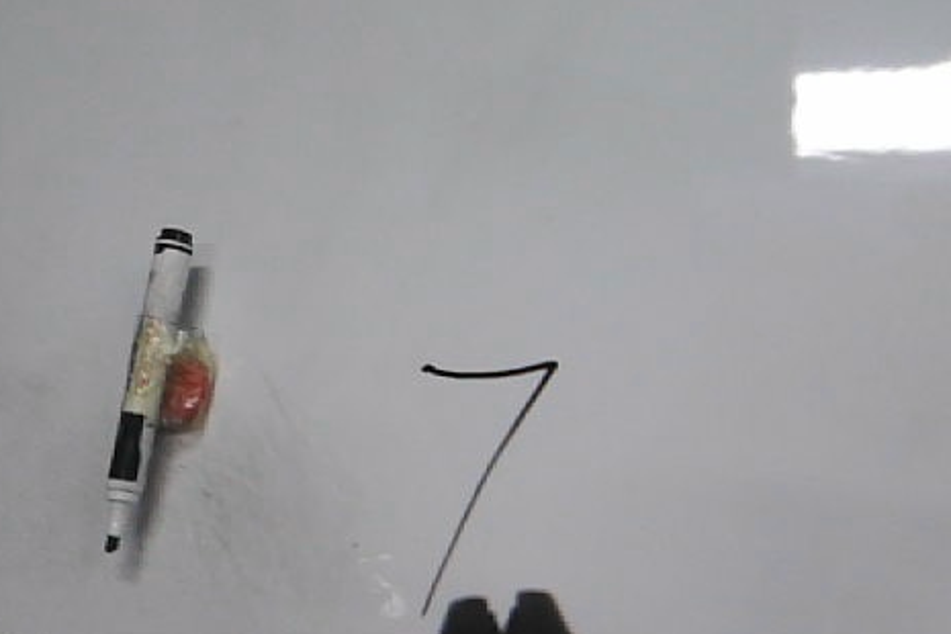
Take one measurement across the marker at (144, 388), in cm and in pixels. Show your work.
Physical size ≈ 13.7 cm
Endpoints: (110, 551), (178, 229)
Apparent size = √((178 - 110)² + (551 - 229)²) = 329 px
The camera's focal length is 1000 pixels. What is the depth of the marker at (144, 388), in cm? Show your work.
Depth = focal length · physical size / apparent size = 1000 · 13.7 / 329 = 41.6 cm
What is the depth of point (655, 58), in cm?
37.8
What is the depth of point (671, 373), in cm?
35.1
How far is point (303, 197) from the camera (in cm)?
43.4
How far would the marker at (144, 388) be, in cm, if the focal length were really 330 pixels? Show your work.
Depth = focal length · physical size / apparent size = 330 · 13.7 / 329 = 13.7 cm
